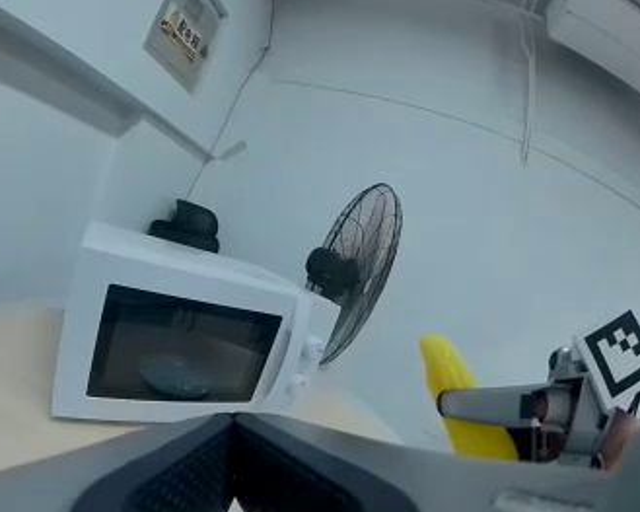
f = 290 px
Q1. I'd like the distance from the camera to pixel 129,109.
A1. 107.9 cm

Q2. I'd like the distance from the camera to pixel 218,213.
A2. 177.3 cm

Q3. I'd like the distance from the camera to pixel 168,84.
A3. 113.1 cm

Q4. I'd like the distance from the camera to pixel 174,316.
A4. 34.4 cm

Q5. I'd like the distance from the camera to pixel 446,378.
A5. 26.6 cm

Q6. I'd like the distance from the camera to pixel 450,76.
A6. 175.5 cm

